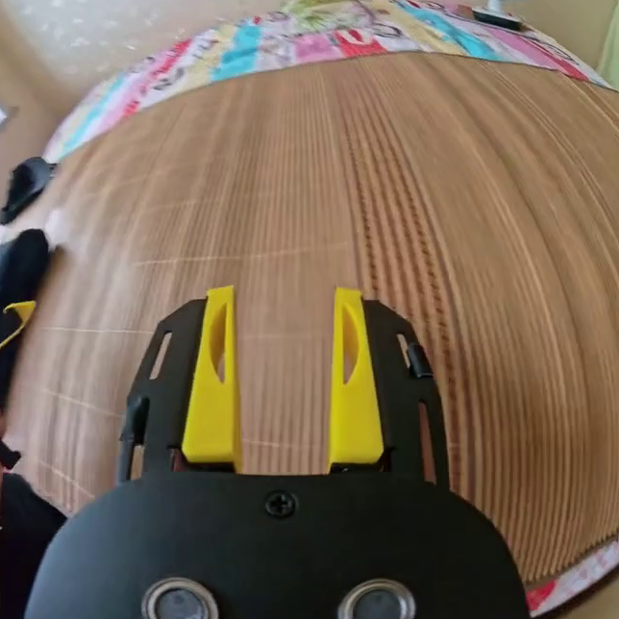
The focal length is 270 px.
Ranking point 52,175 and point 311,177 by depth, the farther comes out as point 52,175.
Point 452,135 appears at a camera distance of 31 cm.
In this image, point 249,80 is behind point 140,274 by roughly 16 cm.
